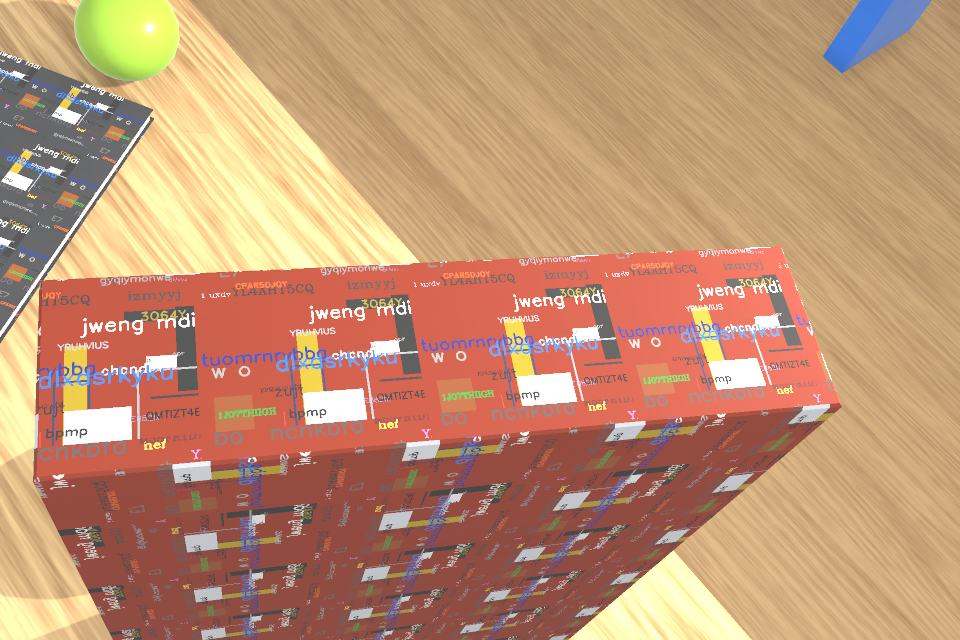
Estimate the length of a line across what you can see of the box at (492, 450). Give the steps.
Actual size ≈ 19.8 cm
Opposite edges: (33, 472), (806, 436)
Apparent size = sqrt((806 - 33)^2 + (472 - 436)^2) = 774 px
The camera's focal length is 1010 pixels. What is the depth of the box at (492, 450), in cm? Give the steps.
Depth = focal length * actual size / apparent size = 1010 * 19.8 / 774 = 25.8 cm
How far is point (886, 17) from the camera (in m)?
2.072
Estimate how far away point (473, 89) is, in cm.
195.5
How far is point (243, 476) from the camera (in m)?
0.234
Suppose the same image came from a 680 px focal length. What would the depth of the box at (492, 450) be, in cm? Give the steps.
Depth = focal length * actual size / apparent size = 680 * 19.8 / 774 = 17.4 cm
